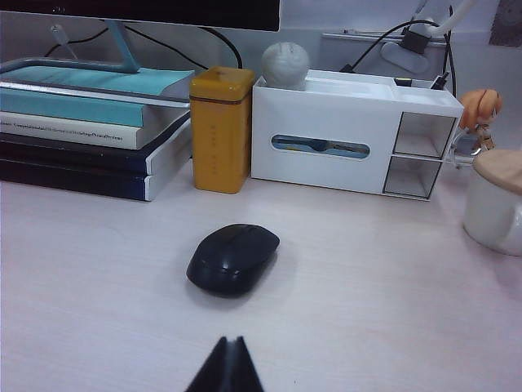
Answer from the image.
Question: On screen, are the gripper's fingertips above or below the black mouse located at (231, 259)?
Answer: below

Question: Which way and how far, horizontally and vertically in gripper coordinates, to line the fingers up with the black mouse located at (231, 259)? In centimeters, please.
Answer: 2.3 to the left, 12.3 down

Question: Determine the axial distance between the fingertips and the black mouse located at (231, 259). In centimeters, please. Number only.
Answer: 17.0

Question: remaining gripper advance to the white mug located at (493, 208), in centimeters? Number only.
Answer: 24.3

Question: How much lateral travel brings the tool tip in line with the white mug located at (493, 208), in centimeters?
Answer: 22.5 to the right

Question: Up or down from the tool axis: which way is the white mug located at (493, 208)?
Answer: down

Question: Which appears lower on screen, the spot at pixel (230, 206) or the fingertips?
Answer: the fingertips

